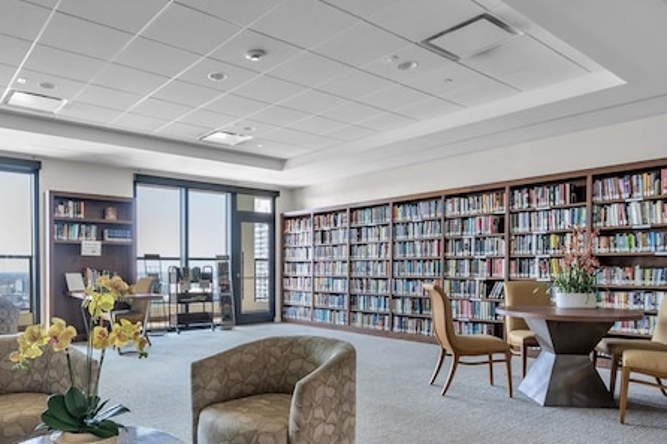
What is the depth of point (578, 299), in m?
4.578
